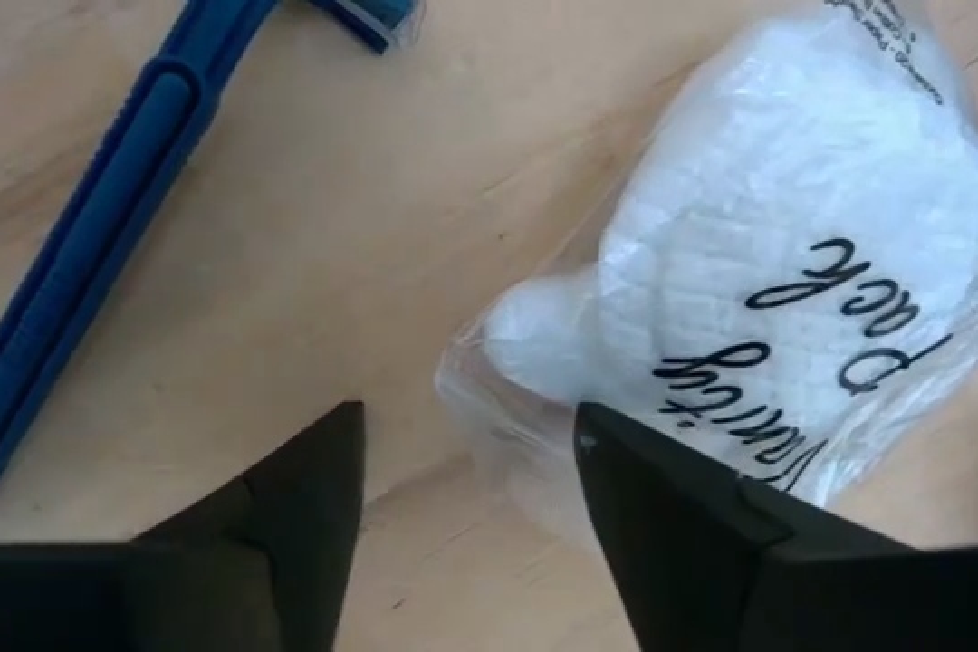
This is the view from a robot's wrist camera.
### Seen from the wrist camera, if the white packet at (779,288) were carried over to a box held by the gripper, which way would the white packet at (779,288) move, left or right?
left

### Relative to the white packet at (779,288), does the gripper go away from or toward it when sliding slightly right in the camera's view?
toward

